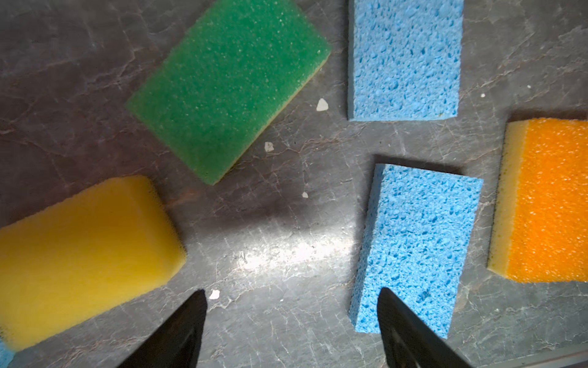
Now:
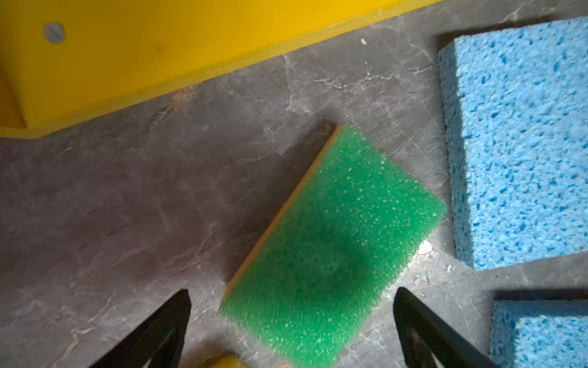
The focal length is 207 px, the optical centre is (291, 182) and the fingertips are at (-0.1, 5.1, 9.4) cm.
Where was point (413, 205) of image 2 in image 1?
[302, 39]
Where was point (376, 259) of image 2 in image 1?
[268, 83]
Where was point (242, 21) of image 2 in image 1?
out of view
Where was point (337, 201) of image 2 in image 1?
[236, 23]
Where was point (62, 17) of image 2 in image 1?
out of view
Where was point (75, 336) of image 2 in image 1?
out of view
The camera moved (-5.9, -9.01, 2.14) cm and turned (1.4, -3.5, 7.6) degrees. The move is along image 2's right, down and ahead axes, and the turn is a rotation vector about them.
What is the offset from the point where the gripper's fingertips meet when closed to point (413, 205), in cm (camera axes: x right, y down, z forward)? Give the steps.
Match in image 1: (302, 39)
Lens distortion: small
With the camera's turn undone = (302, 39) rotated by (-1.4, 3.5, -7.6) degrees = (296, 45)
Disparity in y = 45 - 205 = -160 px
Pixels from centre = 45 - 182 = -137 px
Depth = (focal length * move down - pixels from centre * move ahead) / disparity = (207 * (-9.01) - (-137) * 2.14) / (-160) = (-1865.07 - (-293.18)) / (-160) = -1571.89 / (-160) = 9.8 cm
Right of the camera = (x - centre x) * depth / focal length = (413 - 291) * 9.8 / 207 = 5.8 cm
Down from the camera = (y - centre y) * depth / focal length = (205 - 182) * 9.8 / 207 = 1.1 cm
Offset = (right, down, depth) - fingertips = (5.8, 1.1, 9.8) - (-0.1, 5.1, 9.4) = (5.9, -4.0, 0.4) cm
Between the fingers? no
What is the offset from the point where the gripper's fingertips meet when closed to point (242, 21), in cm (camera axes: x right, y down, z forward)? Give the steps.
Match in image 1: out of view, so can't triangulate
Estimated depth ≈ 10.5 cm
Right of the camera ≈ -2.5 cm
Down from the camera ≈ -7.7 cm
Offset = (right, down, depth) - fingertips = (-2.5, -7.7, 10.5) - (-0.1, 5.1, 9.4) = (-2.4, -12.8, 1.1) cm
Between the fingers? no
